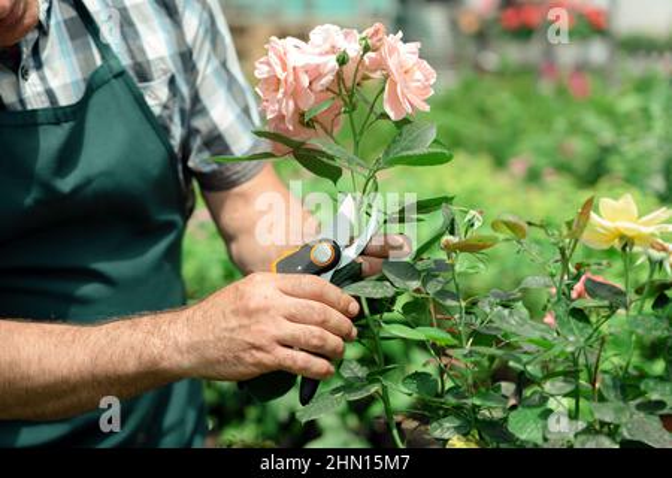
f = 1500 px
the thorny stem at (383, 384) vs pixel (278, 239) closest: the thorny stem at (383, 384)
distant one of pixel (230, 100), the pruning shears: pixel (230, 100)
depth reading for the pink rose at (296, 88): 4 feet
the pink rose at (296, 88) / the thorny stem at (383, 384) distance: 1 foot
